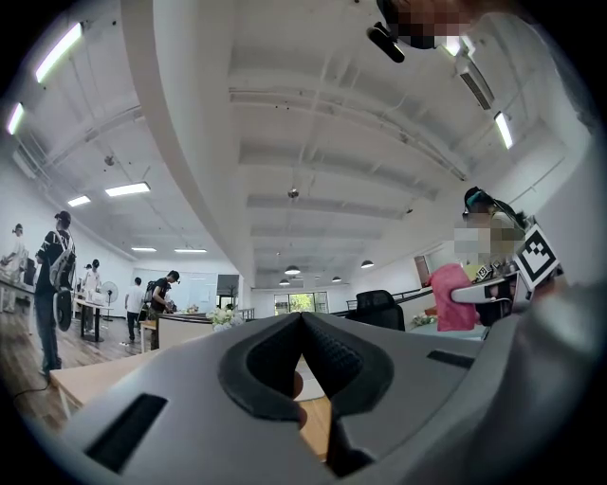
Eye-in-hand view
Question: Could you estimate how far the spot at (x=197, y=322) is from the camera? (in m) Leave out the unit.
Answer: 0.783

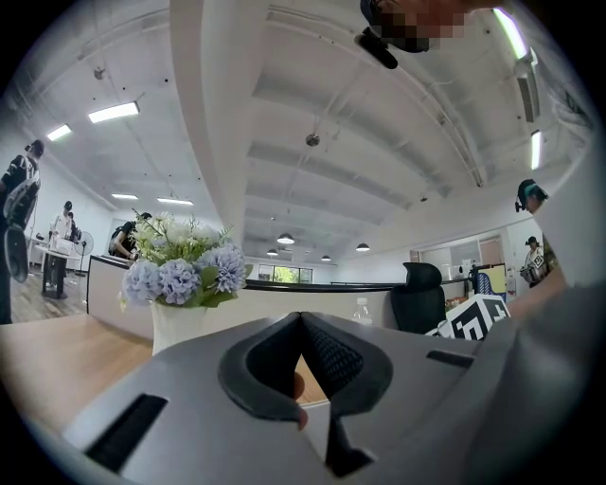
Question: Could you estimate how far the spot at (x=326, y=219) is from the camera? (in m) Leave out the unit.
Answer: 5.223

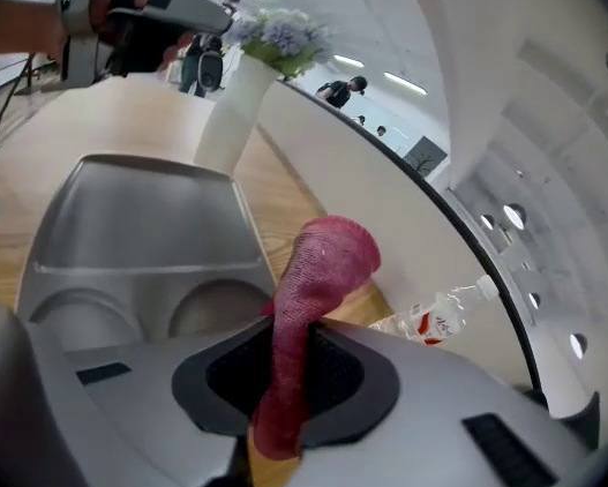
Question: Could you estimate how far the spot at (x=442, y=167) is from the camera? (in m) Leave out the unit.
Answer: 3.266

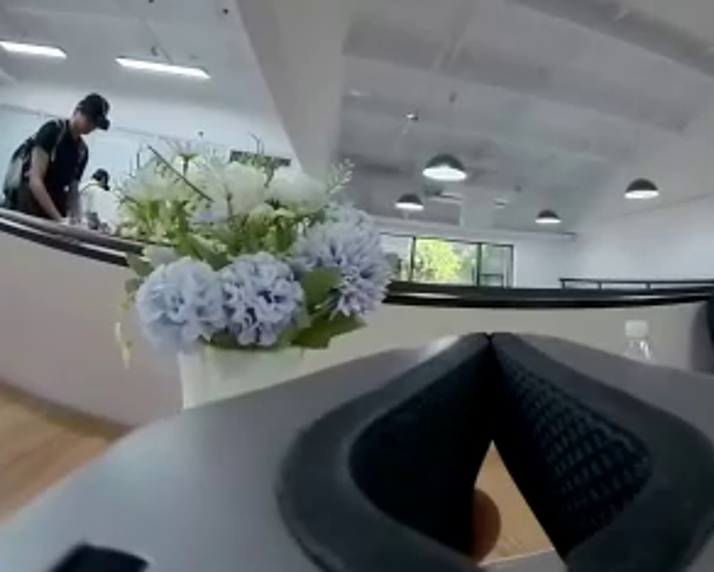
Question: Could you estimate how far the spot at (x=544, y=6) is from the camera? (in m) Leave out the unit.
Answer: 2.339

